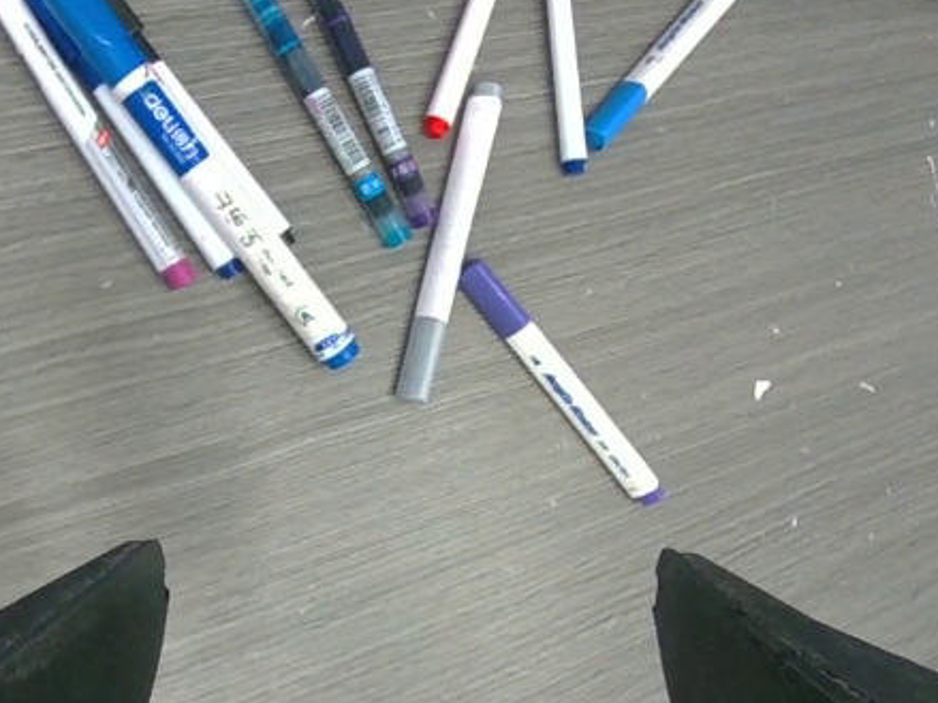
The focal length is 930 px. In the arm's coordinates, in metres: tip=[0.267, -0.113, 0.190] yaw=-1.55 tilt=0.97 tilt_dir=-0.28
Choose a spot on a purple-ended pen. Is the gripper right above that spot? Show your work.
Purple-ended pen: at (494, 306)
Where the gripper would land: (208, 521)
Error right in the picture ~ 0.104 m
Error up in the picture ~ 0.079 m
Picture right, in the arm's axes = (cos(yaw), sin(yaw)) = (cos(-1.55), sin(-1.55)) = (0.021, -1.000)
Picture up, in the arm's axes = (-sin(yaw), cos(yaw)) = (1.000, 0.021)
Move = error right * picture right + error up * picture up = 0.104 * (0.021, -1.000) + 0.079 * (1.000, 0.021) = (0.081, -0.102) m
New position = tip + move = (0.267, -0.113) + (0.081, -0.102) = (0.348, -0.215) m
Distance to move = sqrt(0.081**2 + (-0.102)**2) = 0.130 m
Lined up (within 0.02 m)? 0.130 >= 0.02, so no
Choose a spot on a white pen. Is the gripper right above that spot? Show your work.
White pen: at (481, 103)
Where the gripper would land: (208, 521)
Error right in the picture ~ 0.095 m
Error up in the picture ~ 0.153 m
Picture right, in the arm's axes = (cos(yaw), sin(yaw)) = (cos(-1.55), sin(-1.55)) = (0.021, -1.000)
Picture up, in the arm's axes = (-sin(yaw), cos(yaw)) = (1.000, 0.021)
Move = error right * picture right + error up * picture up = 0.095 * (0.021, -1.000) + 0.153 * (1.000, 0.021) = (0.155, -0.092) m
New position = tip + move = (0.267, -0.113) + (0.155, -0.092) = (0.422, -0.205) m
Distance to move = sqrt(0.155**2 + (-0.092)**2) = 0.180 m
Lined up (within 0.02 m)? 0.180 >= 0.02, so no
